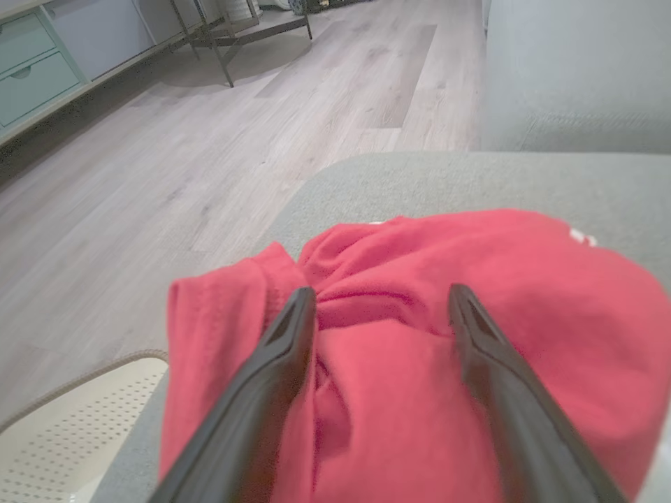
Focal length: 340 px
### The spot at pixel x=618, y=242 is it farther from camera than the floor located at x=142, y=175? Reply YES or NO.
NO

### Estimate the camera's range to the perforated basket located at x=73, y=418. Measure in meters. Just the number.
0.532

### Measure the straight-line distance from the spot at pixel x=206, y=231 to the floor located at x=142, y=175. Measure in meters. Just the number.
0.493

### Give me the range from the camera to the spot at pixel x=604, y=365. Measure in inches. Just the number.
2.9

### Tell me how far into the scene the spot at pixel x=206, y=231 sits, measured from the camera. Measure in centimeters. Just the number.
97.3

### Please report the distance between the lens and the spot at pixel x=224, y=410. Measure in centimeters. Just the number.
6.7

